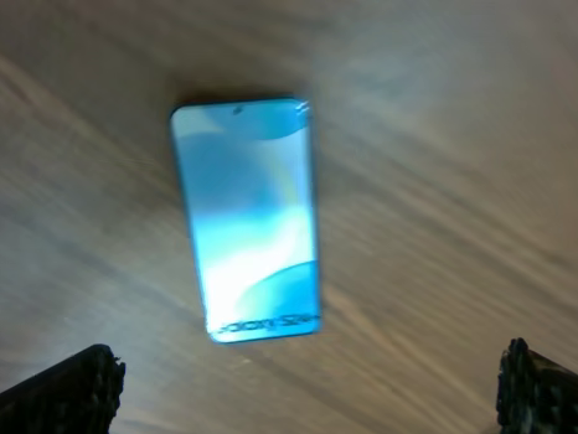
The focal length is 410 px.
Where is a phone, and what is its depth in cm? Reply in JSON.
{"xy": [242, 140], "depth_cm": 22.3}
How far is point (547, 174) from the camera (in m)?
0.265
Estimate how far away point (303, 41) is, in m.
0.216
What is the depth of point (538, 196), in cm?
27.0
